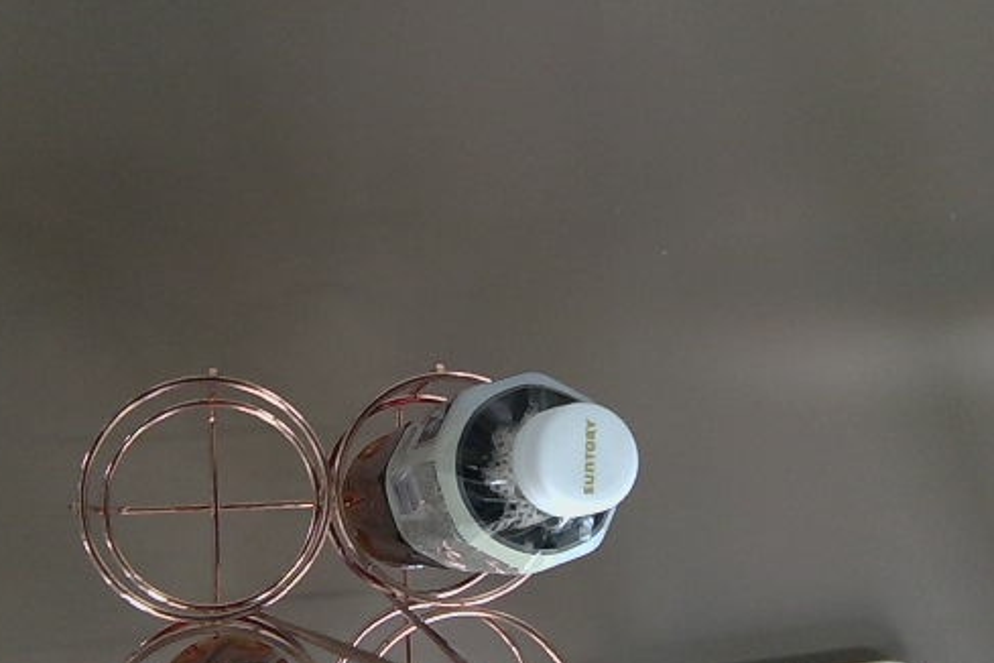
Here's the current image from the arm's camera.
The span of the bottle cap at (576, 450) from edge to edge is 37 mm.
